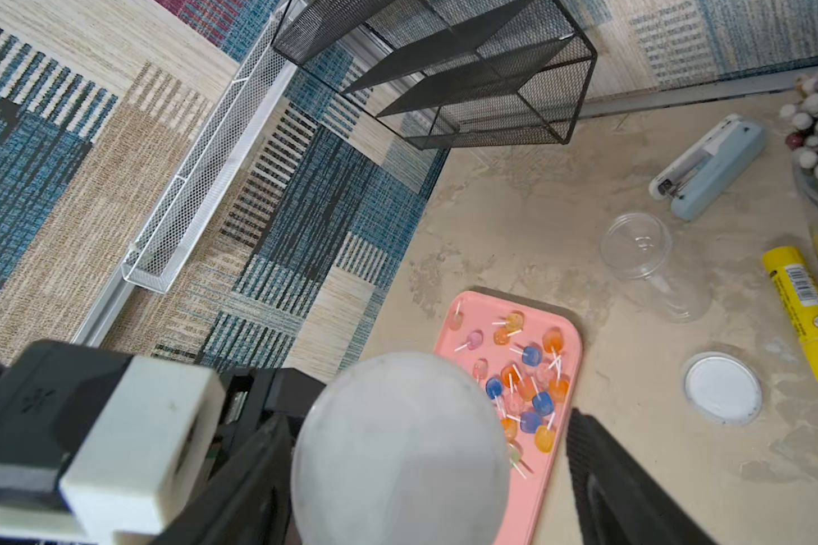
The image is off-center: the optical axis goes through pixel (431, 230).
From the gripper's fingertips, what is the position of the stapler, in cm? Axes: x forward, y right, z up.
(28.2, 28.4, 11.4)
